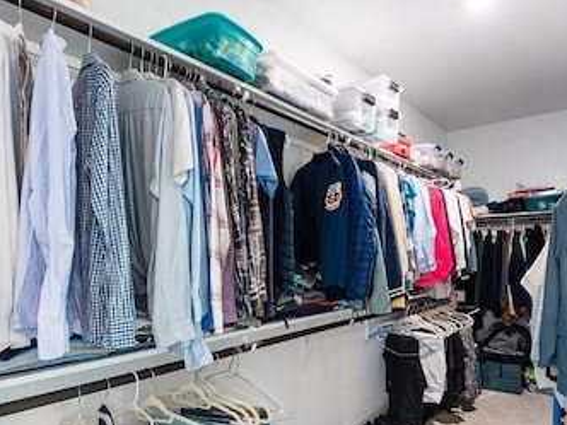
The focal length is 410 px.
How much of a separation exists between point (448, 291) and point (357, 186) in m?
2.13

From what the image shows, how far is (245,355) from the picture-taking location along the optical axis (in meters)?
1.95

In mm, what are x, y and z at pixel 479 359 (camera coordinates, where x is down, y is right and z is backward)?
(1506, 1980, -3975)

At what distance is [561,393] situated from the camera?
141 cm

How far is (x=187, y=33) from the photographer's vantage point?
1.54m

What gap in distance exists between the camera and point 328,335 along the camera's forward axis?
8.52 ft

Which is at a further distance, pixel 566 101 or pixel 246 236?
pixel 566 101

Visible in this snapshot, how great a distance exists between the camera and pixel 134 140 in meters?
1.34

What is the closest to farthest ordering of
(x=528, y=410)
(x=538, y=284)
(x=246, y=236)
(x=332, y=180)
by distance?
(x=246, y=236)
(x=538, y=284)
(x=332, y=180)
(x=528, y=410)

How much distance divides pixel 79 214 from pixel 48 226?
13 cm

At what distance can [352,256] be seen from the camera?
199 centimetres

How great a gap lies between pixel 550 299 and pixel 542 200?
2.90 m

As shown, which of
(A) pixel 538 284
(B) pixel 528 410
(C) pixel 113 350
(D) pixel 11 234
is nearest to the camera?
(D) pixel 11 234

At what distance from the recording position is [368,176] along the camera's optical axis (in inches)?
89.1

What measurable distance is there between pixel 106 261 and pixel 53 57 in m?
0.52

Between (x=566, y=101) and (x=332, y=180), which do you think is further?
(x=566, y=101)

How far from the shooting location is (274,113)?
2.05 metres

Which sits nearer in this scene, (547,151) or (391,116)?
(391,116)

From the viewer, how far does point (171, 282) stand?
1172 millimetres

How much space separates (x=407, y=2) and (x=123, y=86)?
1.85 metres

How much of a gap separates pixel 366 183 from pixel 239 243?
101cm

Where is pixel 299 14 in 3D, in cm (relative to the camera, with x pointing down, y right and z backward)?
(-119, 10, -265)

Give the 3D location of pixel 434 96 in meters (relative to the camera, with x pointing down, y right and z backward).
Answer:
(-1.06, 1.43, -3.97)
